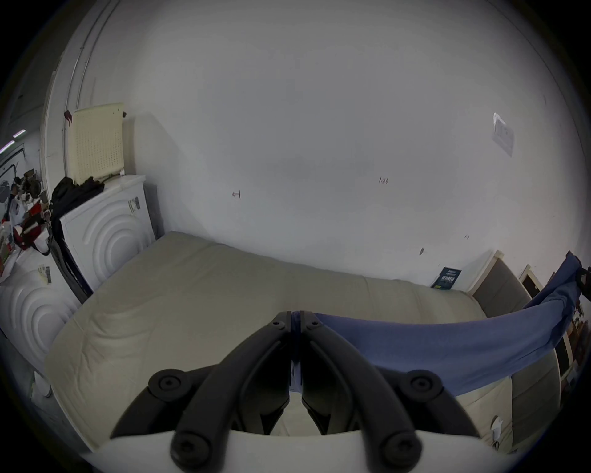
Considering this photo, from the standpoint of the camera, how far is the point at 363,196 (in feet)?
2.290

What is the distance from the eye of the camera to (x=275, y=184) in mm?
750

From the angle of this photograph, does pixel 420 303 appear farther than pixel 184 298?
Yes

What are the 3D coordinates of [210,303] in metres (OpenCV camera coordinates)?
(-0.306, 0.240, 0.554)

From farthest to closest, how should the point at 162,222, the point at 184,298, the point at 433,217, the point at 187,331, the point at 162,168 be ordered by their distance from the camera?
1. the point at 162,222
2. the point at 162,168
3. the point at 433,217
4. the point at 184,298
5. the point at 187,331

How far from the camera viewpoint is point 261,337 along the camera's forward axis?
0.076m

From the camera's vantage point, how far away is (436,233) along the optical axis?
2.274 ft

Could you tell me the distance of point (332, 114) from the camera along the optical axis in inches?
22.28

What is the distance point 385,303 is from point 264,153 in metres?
0.840

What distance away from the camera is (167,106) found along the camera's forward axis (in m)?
0.618

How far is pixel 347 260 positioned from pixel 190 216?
36.80 inches

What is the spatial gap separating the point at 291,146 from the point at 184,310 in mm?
751

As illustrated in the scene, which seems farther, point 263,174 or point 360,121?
point 263,174

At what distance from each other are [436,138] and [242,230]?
3.418ft

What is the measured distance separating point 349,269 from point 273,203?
0.517 metres

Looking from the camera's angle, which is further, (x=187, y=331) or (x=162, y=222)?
(x=162, y=222)

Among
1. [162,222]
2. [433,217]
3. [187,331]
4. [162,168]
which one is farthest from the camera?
[162,222]

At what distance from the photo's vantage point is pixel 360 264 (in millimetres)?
858

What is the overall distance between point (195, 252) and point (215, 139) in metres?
0.557

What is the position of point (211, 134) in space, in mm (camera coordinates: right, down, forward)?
(-401, -490, 680)

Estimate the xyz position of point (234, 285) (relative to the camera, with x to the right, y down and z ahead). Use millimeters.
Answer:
(-245, 191, 656)

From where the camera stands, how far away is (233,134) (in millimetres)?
668

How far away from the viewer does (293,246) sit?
88.5 centimetres
